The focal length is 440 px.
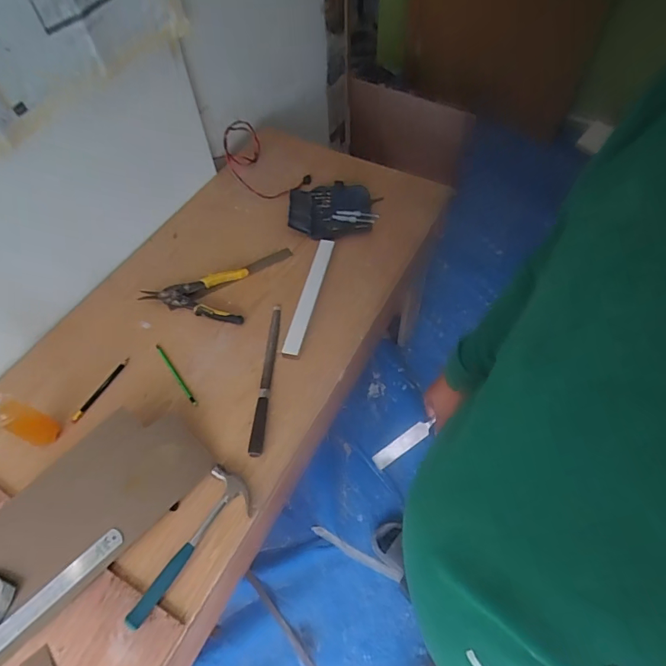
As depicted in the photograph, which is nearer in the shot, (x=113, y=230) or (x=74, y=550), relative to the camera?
(x=74, y=550)

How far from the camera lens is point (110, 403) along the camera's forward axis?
0.830 meters

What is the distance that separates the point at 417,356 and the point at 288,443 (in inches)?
33.73

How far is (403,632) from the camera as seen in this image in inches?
44.74

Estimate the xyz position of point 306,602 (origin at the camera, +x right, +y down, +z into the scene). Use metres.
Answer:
(-0.069, 0.716, 1.165)

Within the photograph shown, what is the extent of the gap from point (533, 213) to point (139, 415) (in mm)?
1609

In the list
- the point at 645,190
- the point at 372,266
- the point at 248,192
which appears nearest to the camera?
the point at 645,190

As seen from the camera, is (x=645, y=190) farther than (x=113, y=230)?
No

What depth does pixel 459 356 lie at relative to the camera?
2.095 ft

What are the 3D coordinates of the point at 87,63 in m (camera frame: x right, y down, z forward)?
(-0.427, -0.470, 0.763)

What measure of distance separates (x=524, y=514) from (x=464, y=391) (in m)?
0.395

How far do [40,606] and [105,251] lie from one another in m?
0.898

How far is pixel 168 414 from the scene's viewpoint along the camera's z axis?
0.810m

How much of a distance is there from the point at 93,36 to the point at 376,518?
1.290 meters

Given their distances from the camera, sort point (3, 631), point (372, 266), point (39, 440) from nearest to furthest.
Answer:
point (3, 631)
point (39, 440)
point (372, 266)

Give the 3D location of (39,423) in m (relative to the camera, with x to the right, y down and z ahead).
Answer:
(-0.507, 0.157, 0.757)

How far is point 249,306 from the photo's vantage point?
36.49 inches

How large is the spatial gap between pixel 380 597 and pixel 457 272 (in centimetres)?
110.3

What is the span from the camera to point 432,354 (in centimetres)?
155.4

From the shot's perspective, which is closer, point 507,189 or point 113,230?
point 113,230

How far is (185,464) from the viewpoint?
0.748 metres

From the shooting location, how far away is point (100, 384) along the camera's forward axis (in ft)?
2.961

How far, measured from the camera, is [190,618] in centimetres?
65.3
